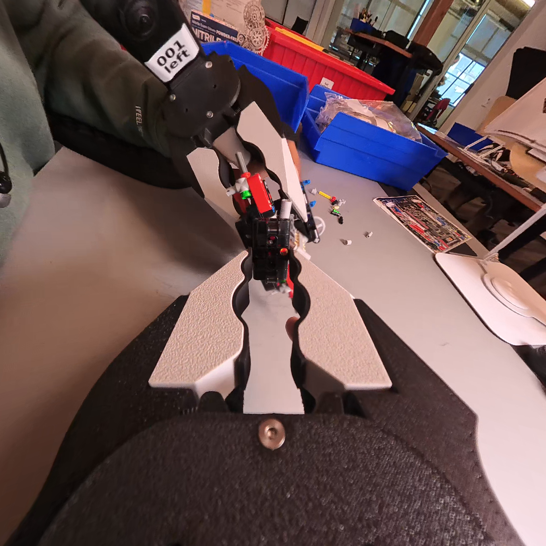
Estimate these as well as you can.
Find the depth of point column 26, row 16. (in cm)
23.0 centimeters
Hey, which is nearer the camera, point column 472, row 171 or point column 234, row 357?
point column 234, row 357
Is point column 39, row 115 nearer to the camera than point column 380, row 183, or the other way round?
point column 39, row 115
